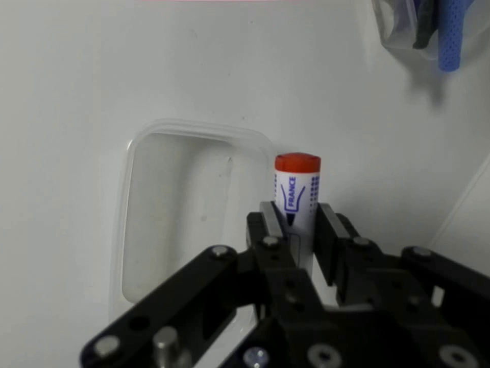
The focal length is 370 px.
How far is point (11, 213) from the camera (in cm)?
25.2
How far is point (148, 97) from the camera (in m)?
0.271
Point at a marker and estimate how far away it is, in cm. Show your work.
Location: (296, 165)
Edges: (279, 211), (315, 214)
Size in the image = √((315 − 279)² + (214 − 211)²) = 36 px
Real size ≈ 1.6 cm
Depth = focal length × real size ÷ size in the image = 370 × 1.6 ÷ 36 = 16.4 cm
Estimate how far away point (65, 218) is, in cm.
26.7
